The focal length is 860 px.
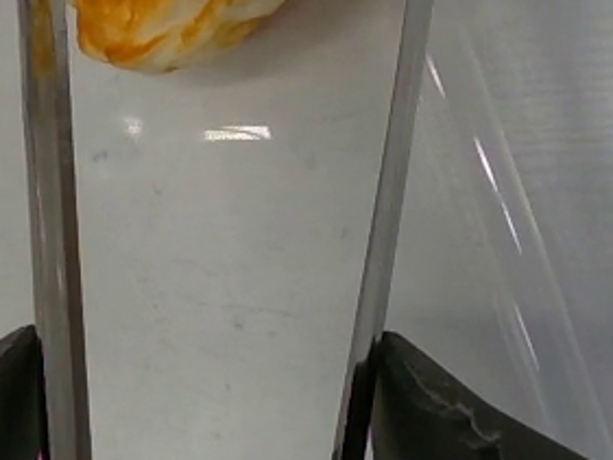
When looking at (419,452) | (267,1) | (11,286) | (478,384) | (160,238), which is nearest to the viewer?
(419,452)

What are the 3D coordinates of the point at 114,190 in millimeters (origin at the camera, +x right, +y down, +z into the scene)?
(-66, -13, 288)

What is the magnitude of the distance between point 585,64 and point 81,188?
6.69 inches

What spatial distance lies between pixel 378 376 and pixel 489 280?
93 mm

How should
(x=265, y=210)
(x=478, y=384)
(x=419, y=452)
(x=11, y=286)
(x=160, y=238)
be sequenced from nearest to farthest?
(x=419, y=452)
(x=478, y=384)
(x=265, y=210)
(x=160, y=238)
(x=11, y=286)

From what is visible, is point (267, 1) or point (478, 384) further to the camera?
point (478, 384)

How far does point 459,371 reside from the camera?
0.232m

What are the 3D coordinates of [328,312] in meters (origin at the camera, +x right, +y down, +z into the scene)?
(0.006, 0.024, 0.251)

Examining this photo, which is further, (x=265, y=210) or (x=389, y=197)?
(x=265, y=210)

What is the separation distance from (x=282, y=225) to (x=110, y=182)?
0.070 metres

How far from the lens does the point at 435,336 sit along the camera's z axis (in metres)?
0.235

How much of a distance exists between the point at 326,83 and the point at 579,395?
108 millimetres

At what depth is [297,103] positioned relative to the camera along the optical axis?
251 millimetres

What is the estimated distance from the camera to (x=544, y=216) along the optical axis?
21.8 cm

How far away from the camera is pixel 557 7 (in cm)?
21.3

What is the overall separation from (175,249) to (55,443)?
14.9 cm

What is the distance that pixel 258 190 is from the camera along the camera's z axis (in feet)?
0.851

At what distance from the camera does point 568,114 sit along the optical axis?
0.214 metres

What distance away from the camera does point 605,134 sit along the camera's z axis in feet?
0.689

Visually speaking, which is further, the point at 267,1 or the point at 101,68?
the point at 101,68

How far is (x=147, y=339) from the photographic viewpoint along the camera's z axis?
28.5 centimetres

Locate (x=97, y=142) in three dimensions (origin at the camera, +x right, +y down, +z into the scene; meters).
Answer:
(-0.072, -0.030, 0.290)

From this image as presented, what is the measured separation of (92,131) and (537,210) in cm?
15.3
